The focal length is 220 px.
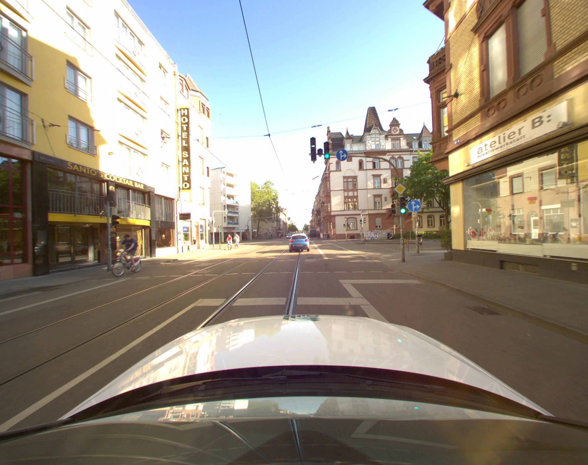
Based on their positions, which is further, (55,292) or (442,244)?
(442,244)

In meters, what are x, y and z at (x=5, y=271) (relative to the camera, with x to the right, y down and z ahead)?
(-11.30, 1.53, 8.49)

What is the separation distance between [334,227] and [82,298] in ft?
131

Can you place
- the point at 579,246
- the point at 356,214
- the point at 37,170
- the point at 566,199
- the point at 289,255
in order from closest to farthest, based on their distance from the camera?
the point at 579,246 < the point at 566,199 < the point at 37,170 < the point at 289,255 < the point at 356,214

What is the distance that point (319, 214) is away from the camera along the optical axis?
76236 mm

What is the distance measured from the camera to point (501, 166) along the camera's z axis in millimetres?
6831

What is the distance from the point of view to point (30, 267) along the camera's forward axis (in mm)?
9238

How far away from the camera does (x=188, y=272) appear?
31.9 ft

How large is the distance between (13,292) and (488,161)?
15.5 metres

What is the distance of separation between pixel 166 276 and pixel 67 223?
8.64m

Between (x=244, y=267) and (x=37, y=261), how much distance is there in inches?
347

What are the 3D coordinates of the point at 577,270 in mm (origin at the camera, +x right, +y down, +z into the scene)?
(6399, 883, 5043)

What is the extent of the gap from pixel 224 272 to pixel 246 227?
5461cm

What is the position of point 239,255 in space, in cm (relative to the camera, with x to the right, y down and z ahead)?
(-442, 183, 1657)

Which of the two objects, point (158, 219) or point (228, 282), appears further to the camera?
point (158, 219)

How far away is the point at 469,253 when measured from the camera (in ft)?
27.2

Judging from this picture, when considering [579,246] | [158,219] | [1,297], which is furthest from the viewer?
[158,219]

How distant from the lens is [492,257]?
7299mm

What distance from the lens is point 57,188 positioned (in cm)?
1067

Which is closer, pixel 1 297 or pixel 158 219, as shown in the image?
pixel 1 297

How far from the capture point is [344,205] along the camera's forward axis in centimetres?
4350

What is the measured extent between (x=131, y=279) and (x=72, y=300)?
2.99m

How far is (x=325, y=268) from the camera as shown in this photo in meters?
9.59
